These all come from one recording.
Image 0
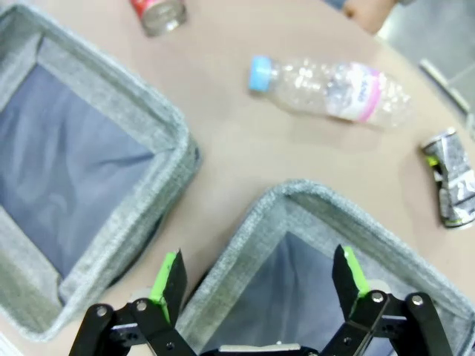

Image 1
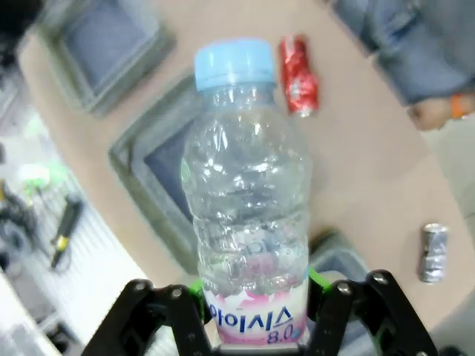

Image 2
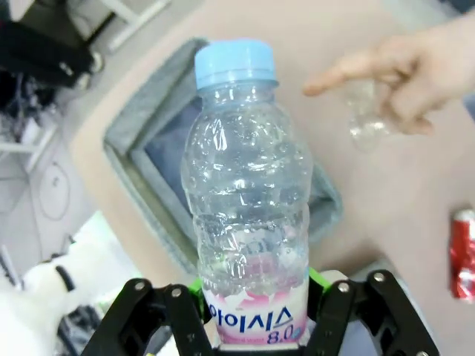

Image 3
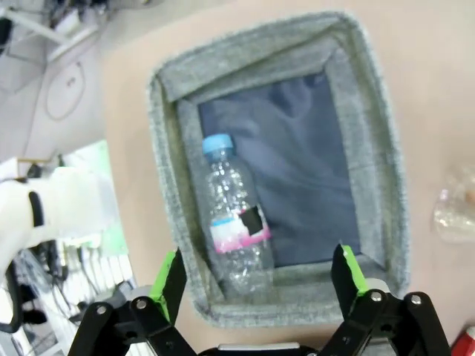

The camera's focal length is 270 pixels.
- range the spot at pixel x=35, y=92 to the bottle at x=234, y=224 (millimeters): 2081
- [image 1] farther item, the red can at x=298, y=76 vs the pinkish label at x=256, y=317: red can
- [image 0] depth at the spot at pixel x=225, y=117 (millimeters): 259
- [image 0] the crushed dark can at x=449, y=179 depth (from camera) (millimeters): 229
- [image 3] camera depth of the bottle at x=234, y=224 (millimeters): 266
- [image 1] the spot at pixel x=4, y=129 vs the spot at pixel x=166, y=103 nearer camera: spot at pixel x=166, y=103
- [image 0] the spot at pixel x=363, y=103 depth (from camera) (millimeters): 225
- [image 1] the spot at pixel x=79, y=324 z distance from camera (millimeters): 722
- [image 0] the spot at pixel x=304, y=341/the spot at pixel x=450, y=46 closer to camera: spot at pixel x=304, y=341
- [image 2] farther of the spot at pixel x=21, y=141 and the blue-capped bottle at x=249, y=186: spot at pixel x=21, y=141
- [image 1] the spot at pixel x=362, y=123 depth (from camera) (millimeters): 439
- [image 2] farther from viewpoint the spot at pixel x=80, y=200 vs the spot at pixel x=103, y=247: spot at pixel x=80, y=200
